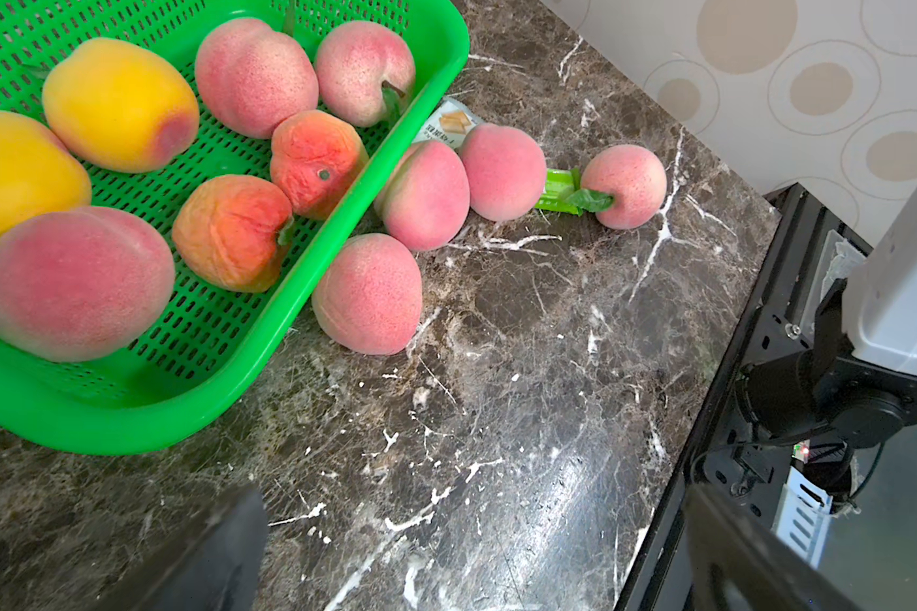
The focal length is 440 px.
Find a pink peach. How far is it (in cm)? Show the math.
Pixel: (251, 70)
Endpoints: (206, 106), (300, 45)
Size in the image = √((300 − 206)² + (106 − 45)²) = 112 px
True size ≈ 7.9 cm
Distance from the camera = focal length × true size ÷ size in the image = 440 × 7.9 ÷ 112 = 31.0 cm
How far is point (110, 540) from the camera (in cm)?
24.3
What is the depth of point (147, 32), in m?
0.355
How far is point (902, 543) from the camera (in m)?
0.390
